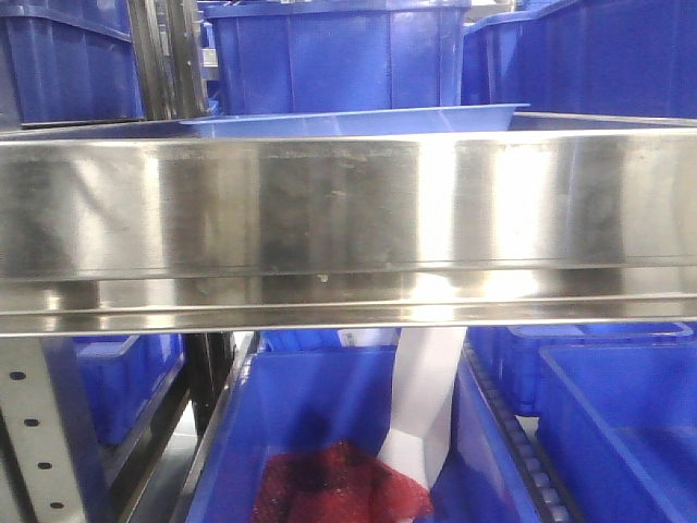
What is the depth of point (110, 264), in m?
0.27
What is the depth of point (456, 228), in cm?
26.9
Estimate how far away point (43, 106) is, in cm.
73.6
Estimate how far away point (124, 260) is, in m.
0.27
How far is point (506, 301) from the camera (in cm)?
31.1
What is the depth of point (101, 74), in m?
0.91
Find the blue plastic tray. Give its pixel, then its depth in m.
(476, 116), 0.501 m
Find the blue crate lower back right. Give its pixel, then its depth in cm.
(513, 351), 99.4 cm
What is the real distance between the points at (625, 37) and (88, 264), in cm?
59.5
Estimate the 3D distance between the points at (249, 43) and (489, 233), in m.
0.57
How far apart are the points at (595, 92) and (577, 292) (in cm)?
44.9
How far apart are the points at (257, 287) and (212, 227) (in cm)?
5.3
